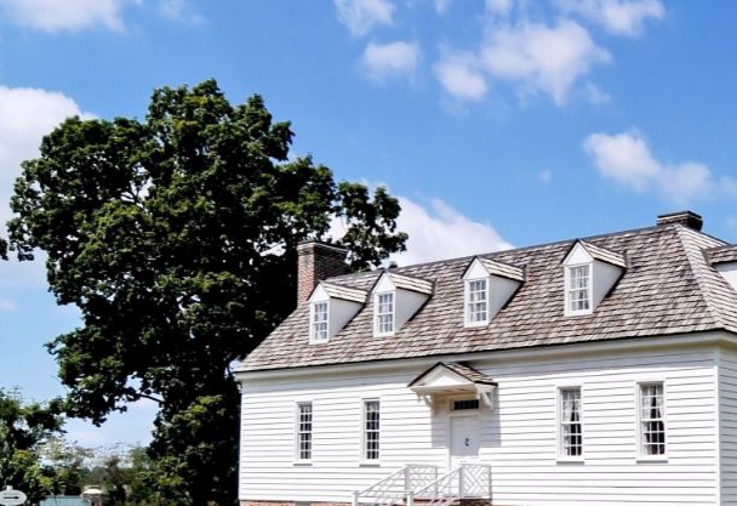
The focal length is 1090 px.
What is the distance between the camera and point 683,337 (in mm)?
22752

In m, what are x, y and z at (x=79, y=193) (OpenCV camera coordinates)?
(-11.00, -2.25, 43.17)

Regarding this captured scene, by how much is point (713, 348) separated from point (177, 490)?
24.8 meters

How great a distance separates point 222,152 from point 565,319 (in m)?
19.6

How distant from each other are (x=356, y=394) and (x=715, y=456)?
1083 cm

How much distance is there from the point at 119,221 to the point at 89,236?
175 cm

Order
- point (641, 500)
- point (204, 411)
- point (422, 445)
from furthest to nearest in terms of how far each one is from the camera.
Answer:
1. point (204, 411)
2. point (422, 445)
3. point (641, 500)

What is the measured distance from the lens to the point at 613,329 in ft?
79.5

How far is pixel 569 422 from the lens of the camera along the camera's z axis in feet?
82.6

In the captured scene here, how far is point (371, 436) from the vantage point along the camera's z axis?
2962 cm

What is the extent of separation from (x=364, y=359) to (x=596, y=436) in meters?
7.53

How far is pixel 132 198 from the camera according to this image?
4386cm

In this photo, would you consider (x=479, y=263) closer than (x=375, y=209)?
Yes

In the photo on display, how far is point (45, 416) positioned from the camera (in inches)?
1677

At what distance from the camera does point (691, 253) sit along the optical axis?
25531 millimetres

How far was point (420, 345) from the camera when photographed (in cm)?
2885

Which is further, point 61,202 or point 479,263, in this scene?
point 61,202

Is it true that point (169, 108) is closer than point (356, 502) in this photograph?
No

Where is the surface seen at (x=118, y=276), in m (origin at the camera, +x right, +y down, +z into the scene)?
(-9.14, 0.87, 41.19)

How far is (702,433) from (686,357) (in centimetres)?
168

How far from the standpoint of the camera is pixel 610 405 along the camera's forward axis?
24243mm

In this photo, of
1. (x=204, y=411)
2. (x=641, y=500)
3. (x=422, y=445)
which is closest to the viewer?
(x=641, y=500)

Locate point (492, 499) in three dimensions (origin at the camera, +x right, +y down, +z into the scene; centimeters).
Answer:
(303, 600, 2619)
